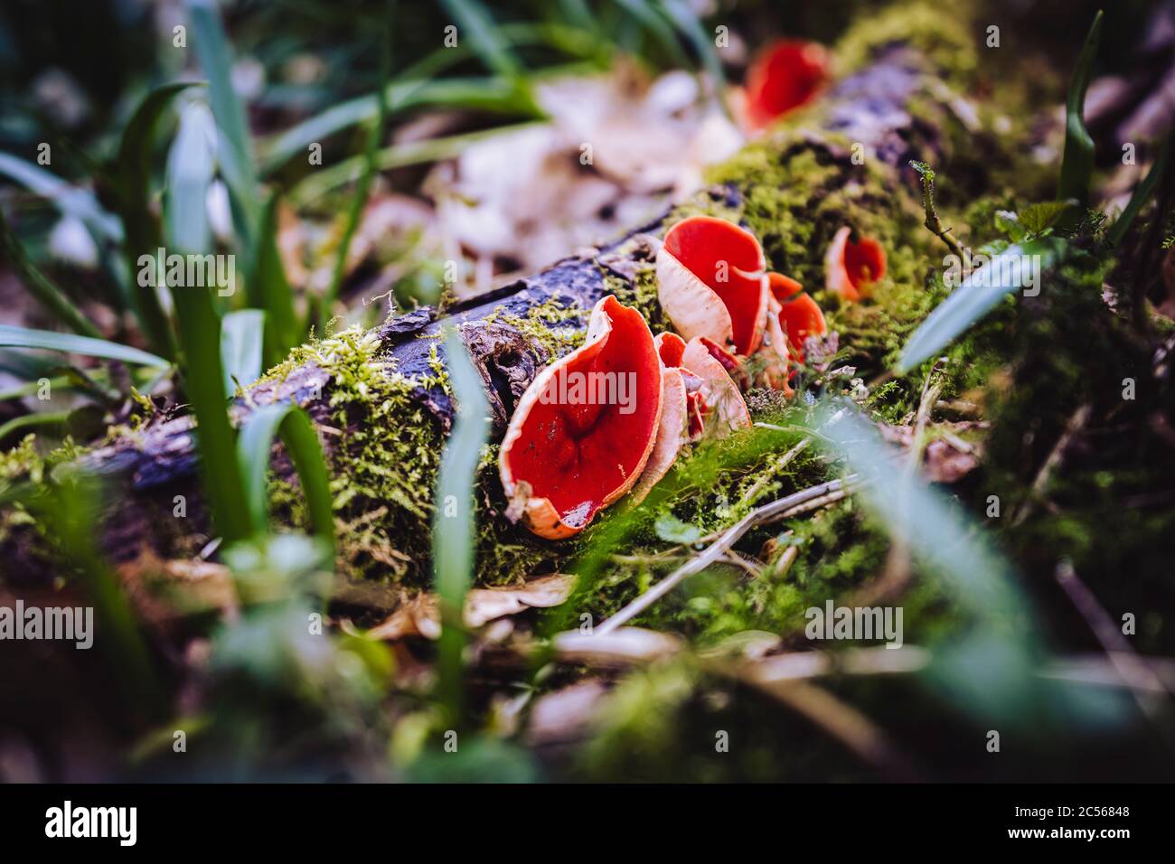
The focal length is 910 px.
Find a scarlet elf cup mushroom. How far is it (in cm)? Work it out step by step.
Position in the image: (586, 426)
Edge pixels: (533, 531), (639, 313)
Apparent span = sqrt((639 - 533)**2 + (531 - 313)**2) = 242 px
Actual span ~ 4.4 cm
Depth = focal length * actual span / apparent span = 910 * 4.4 / 242 = 16.5 cm
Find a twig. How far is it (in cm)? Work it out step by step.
Position in the image: (724, 546)
Edge pixels: (595, 630), (856, 475)
Apparent span = sqrt((856 - 595)**2 + (630 - 475)**2) = 304 px
Actual span ~ 5.1 cm
Depth = focal length * actual span / apparent span = 910 * 5.1 / 304 = 15.3 cm
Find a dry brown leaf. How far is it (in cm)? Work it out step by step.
Position in the image: (476, 606)
Edge pixels: (368, 633), (572, 586)
Apparent span = sqrt((572 - 368)**2 + (633 - 586)**2) = 209 px
Actual span ~ 3.5 cm
Depth = focal length * actual span / apparent span = 910 * 3.5 / 209 = 15.2 cm
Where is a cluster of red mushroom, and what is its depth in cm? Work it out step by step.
Position in the image: (664, 371)
Edge pixels: (509, 505), (847, 230)
Apparent span = sqrt((847 - 509)**2 + (505 - 230)**2) = 436 px
Actual span ~ 8.1 cm
Depth = focal length * actual span / apparent span = 910 * 8.1 / 436 = 16.9 cm
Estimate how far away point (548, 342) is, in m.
0.177
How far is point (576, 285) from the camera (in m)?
0.191
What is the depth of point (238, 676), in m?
0.108
